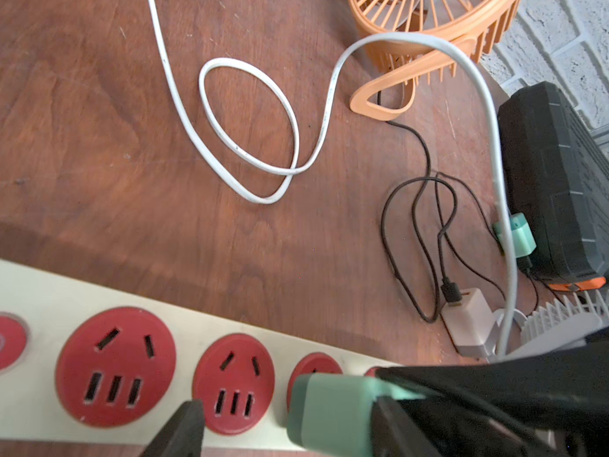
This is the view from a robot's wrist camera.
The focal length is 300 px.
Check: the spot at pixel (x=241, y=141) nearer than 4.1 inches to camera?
no
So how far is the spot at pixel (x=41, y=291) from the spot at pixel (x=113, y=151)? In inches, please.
about 2.7 inches
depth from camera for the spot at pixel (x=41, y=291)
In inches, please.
about 3.5 inches
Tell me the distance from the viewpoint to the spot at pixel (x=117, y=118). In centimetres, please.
about 13.7 centimetres
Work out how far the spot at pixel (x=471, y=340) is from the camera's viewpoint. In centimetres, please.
about 24.9 centimetres
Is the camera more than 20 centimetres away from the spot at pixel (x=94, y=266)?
no
